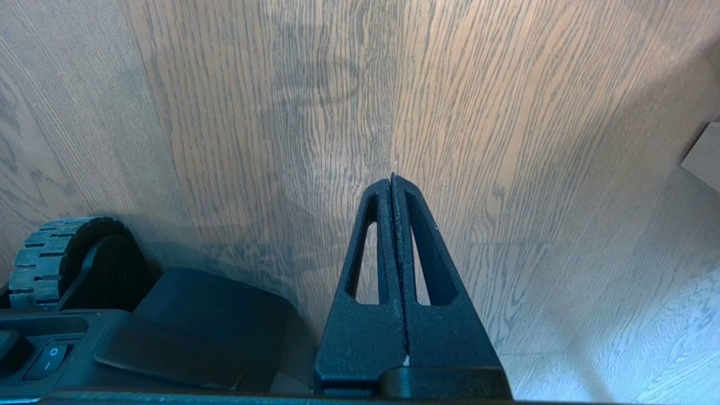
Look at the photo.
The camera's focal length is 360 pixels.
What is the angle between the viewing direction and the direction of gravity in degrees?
36°

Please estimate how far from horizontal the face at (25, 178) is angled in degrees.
0°

